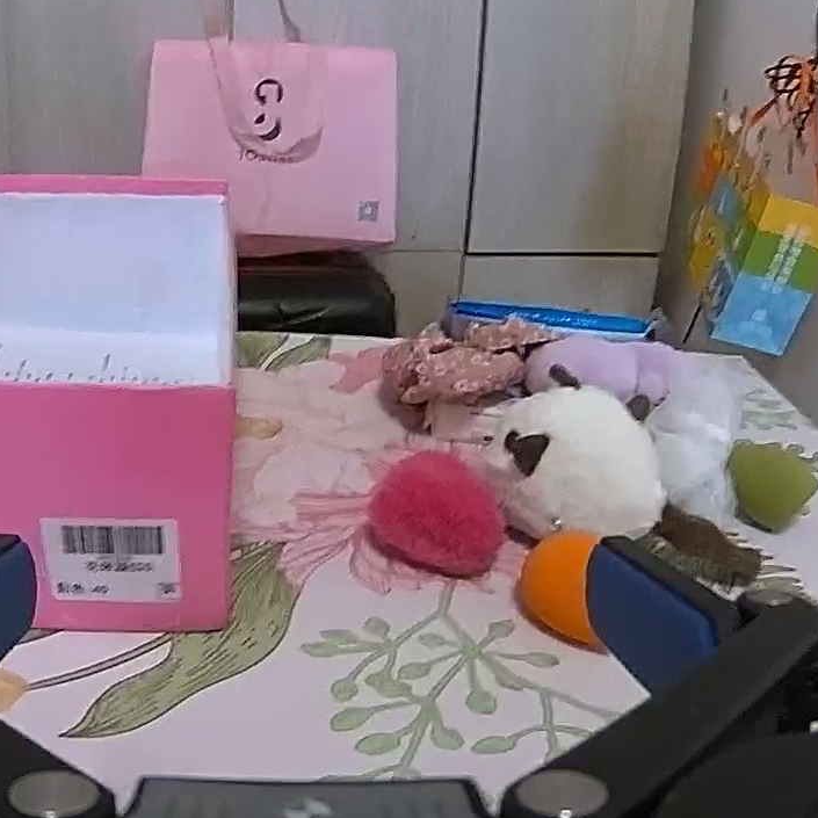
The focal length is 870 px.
To stop the green sponge seen at x=771, y=482 from being pushed sideways into the pink pompom, which side of the green sponge seen at x=771, y=482 should a stopper go on, left or right, as the camera sees it?
Answer:
left
If air were blown at the white plush from the photo's middle outward, which way would the white plush be pushed, left or right?
Answer:
right
Is pulling the orange sponge seen at x=562, y=586 to the right in the photo a way to move it away from the green sponge seen at x=771, y=482?
Answer:
no
In a swap of the pink pompom and the orange sponge seen at x=562, y=586, is the pink pompom's trip across the image toward the left or right?
Answer:
right
